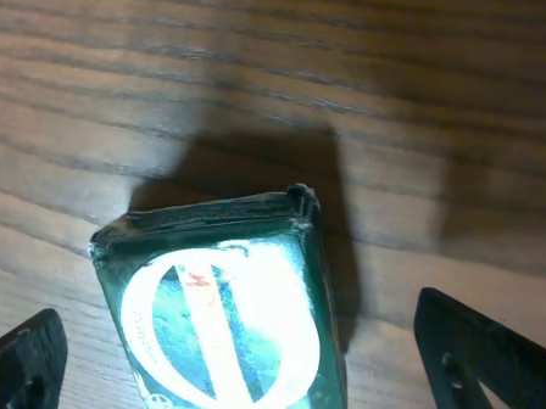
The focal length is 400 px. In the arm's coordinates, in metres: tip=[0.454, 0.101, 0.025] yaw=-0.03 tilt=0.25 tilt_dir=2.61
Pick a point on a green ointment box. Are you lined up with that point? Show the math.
Green ointment box: pixel (212, 275)
Spot straight below the gripper: (231, 317)
Gap right in the picture ≈ -0.004 m
Gap up in the picture ≈ 0.012 m
Picture right, in the arm's axes = (cos(yaw), sin(yaw)) = (cos(-0.03), sin(-0.03)) = (1.000, -0.030)
Picture up, in the arm's axes = (-sin(yaw), cos(yaw)) = (0.030, 1.000)
Move = gap right × picture right + gap up × picture up = -0.004 × (1.000, -0.030) + 0.012 × (0.030, 1.000) = (-0.004, 0.012) m
New position = tip + move = (0.454, 0.101) + (-0.004, 0.012) = (0.450, 0.113) m
Distance to move = √((-0.004)² + 0.012²) = 0.013 m
Lined up (within 0.02 m)? 0.013 < 0.02, so yes
